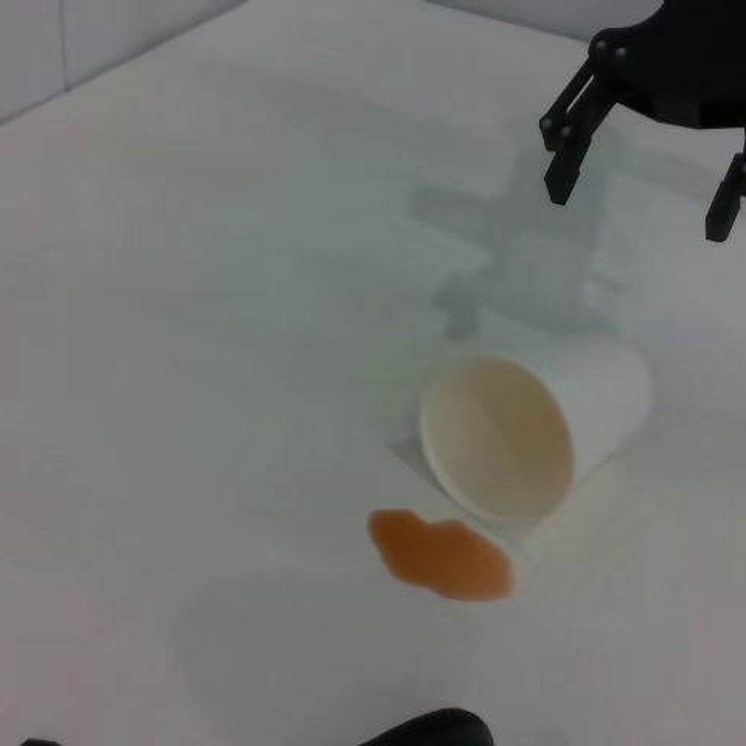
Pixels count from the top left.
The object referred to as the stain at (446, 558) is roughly 5.4 cm long.
